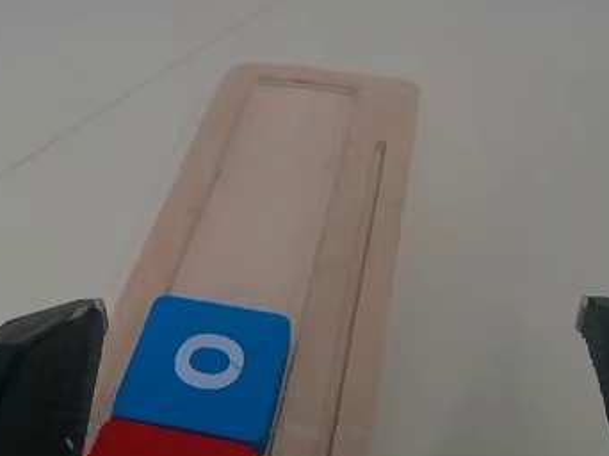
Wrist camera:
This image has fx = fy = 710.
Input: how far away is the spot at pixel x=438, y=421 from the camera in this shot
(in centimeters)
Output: 14.7
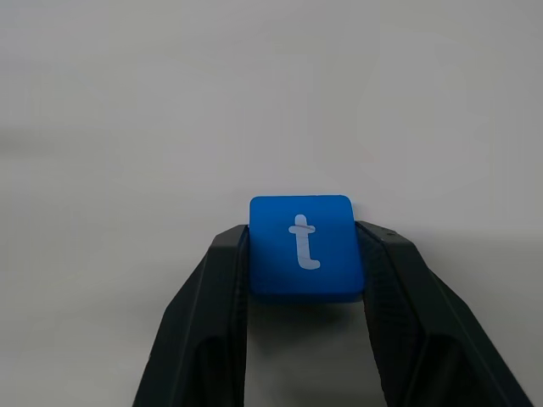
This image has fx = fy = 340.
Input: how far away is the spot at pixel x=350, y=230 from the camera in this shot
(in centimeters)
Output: 9.6
